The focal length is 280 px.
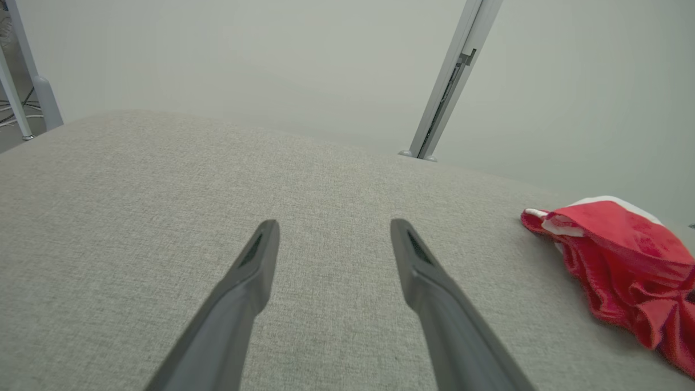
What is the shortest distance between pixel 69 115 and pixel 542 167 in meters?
1.33

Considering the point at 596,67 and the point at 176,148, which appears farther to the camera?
the point at 596,67

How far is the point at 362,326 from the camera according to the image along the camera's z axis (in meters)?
0.17

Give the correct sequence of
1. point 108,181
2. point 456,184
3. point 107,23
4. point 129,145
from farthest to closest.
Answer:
point 107,23
point 456,184
point 129,145
point 108,181

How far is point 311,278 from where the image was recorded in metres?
0.19

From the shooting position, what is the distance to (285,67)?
2.145 feet

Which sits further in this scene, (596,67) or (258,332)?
(596,67)

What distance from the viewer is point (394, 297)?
190 millimetres

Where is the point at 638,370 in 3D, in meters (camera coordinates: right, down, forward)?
(0.208, 0.125, 0.184)

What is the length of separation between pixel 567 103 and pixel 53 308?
952mm

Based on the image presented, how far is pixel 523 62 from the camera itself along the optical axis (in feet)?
2.14

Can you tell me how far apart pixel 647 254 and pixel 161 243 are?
34.8 cm

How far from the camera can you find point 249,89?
68.3cm

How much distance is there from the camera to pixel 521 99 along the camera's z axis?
69.7 centimetres

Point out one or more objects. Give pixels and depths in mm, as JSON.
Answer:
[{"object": "garment", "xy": [621, 247], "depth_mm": 198}]

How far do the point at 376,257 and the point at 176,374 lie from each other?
0.18 metres

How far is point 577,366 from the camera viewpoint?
17.6 centimetres

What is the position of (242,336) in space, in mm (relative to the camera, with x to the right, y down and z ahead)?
(-26, 35, 67)
